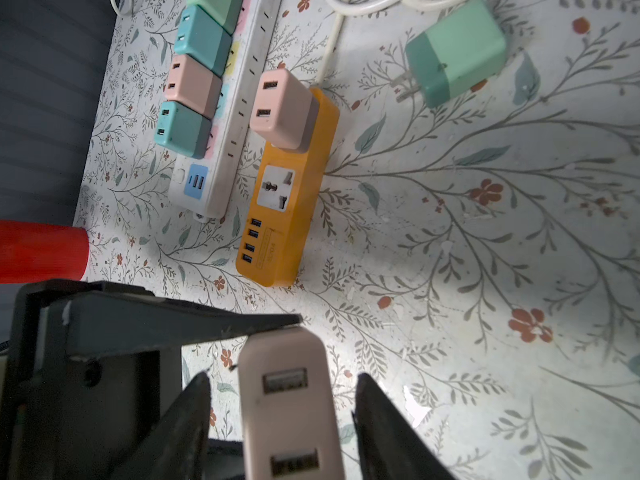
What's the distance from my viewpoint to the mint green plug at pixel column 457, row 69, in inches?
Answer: 7.0
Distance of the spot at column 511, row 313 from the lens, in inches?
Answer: 7.0
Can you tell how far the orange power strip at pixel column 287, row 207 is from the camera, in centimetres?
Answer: 22.2
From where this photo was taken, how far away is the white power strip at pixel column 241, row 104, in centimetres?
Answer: 27.3
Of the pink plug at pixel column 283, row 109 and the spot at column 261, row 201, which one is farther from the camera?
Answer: spot at column 261, row 201
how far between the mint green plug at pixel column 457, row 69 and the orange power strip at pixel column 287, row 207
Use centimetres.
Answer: 14.1
